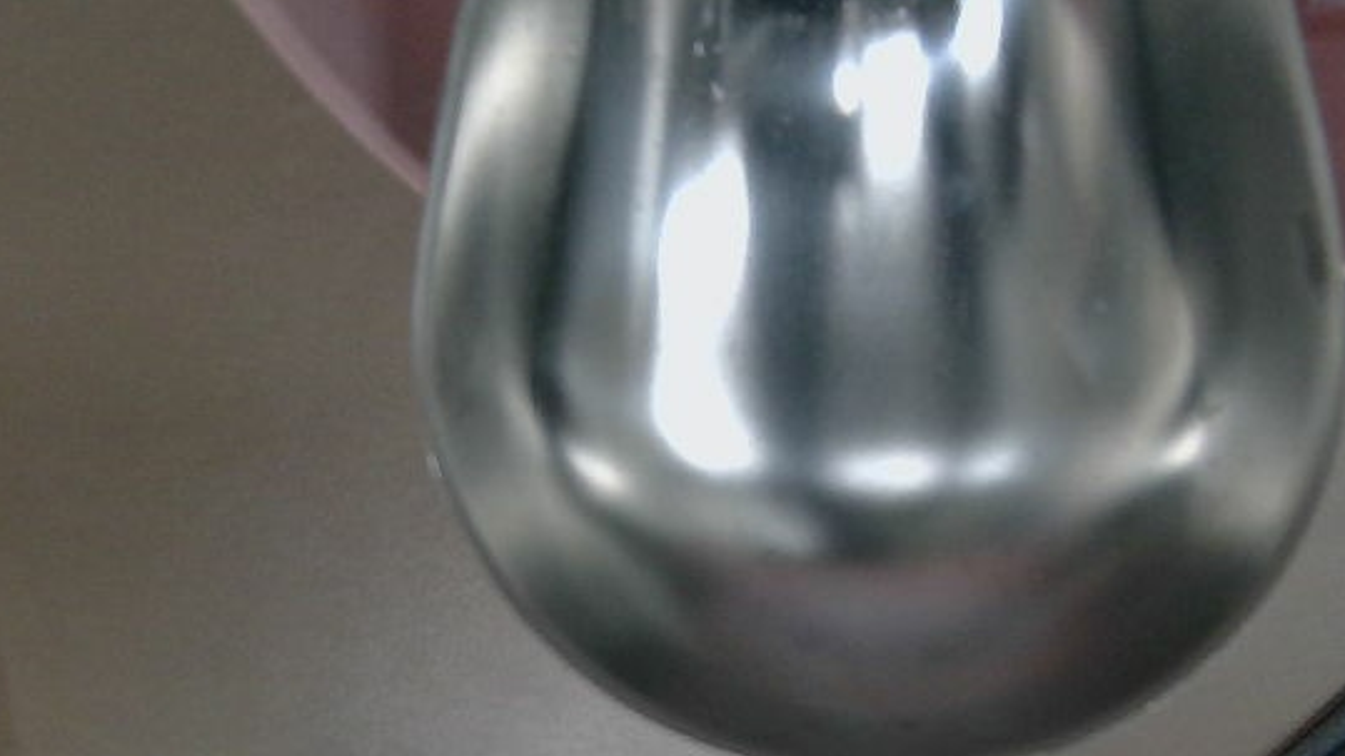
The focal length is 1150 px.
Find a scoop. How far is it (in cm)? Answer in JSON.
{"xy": [882, 298], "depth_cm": 8.0}
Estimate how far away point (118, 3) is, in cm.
20.8
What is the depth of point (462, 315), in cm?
10.1
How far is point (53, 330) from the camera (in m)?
0.257
